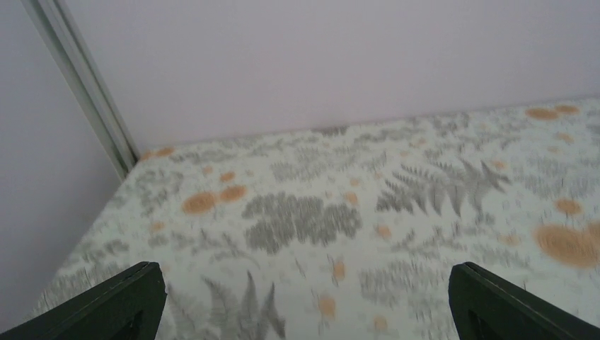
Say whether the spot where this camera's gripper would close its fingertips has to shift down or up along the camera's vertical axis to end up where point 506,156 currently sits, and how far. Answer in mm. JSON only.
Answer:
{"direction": "up", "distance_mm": 50}

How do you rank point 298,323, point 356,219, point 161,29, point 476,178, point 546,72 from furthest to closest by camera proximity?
point 546,72
point 161,29
point 476,178
point 356,219
point 298,323

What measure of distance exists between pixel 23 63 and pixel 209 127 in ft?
0.731

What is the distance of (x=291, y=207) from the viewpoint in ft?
1.115

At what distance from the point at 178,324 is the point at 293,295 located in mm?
93

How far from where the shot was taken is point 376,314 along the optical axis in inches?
9.04

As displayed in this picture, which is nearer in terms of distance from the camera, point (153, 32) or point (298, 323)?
point (298, 323)

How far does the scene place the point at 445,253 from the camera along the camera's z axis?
0.875ft

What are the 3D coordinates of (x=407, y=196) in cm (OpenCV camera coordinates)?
(11.5, 3.0, 33.2)

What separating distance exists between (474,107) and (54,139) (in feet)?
1.907

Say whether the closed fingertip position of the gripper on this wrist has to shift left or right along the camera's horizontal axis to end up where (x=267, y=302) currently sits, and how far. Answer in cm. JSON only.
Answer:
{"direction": "left", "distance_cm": 2.9}

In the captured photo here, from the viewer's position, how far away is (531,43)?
1.394 ft

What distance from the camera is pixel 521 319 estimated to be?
0.211ft

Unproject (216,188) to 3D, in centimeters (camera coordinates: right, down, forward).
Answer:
(-10.6, 2.4, 38.3)

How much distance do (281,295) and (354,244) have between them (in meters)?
0.082

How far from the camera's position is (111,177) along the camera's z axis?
45.6cm

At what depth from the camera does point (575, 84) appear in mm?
461

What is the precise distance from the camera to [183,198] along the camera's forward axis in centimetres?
37.2

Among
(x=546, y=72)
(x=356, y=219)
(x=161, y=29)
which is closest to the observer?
(x=356, y=219)

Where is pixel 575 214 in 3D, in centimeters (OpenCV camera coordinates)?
(25.9, 4.3, 28.6)

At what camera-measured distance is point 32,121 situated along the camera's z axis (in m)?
0.337

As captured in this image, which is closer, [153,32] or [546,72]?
[153,32]

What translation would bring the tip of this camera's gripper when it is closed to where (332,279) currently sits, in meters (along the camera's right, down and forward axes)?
(0.024, 0.059, 0.164)

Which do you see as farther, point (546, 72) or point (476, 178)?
point (546, 72)

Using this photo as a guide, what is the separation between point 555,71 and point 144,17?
1.907 feet

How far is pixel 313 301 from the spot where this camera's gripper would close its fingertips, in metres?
0.165

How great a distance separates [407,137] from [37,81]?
1.525 ft
